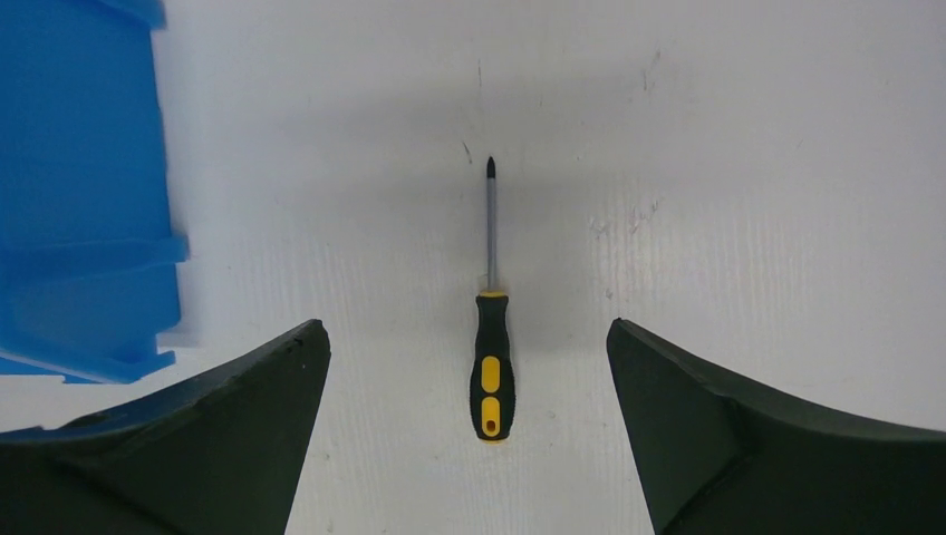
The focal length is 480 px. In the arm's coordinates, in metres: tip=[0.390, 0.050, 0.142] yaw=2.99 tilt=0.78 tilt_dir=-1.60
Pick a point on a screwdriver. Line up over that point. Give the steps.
Screwdriver: at (491, 379)
Where the gripper would land: (498, 278)
Offset right in the image ≈ -0.002 m
Offset up in the image ≈ -0.052 m
Image right, in the arm's axes = (cos(yaw), sin(yaw)) = (cos(2.99), sin(2.99)) = (-0.989, 0.151)
Image up, in the arm's axes = (-sin(yaw), cos(yaw)) = (-0.151, -0.989)
Move = offset right × image right + offset up × image up = -0.002 × (-0.989, 0.151) + (-0.052) × (-0.151, -0.989) = (0.010, 0.051) m
New position = tip + move = (0.390, 0.050) + (0.010, 0.051) = (0.400, 0.101) m
Distance to move = √(0.010² + 0.051²) = 0.052 m
Lined up before moving (within 0.02 m)? 0.052 ≥ 0.02, so no
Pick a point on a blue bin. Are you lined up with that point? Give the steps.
Blue bin: at (93, 251)
Where the gripper would land: (498, 278)
Offset right in the image ≈ -0.190 m
Offset up in the image ≈ 0.020 m
Image right, in the arm's axes = (cos(yaw), sin(yaw)) = (cos(2.99), sin(2.99)) = (-0.989, 0.151)
Image up, in the arm's axes = (-sin(yaw), cos(yaw)) = (-0.151, -0.989)
Move = offset right × image right + offset up × image up = -0.190 × (-0.989, 0.151) + 0.020 × (-0.151, -0.989) = (0.185, -0.048) m
New position = tip + move = (0.390, 0.050) + (0.185, -0.048) = (0.575, 0.002) m
Distance to move = √(0.185² + (-0.048)²) = 0.191 m
Lined up (within 0.02 m)? 0.191 ≥ 0.02, so no
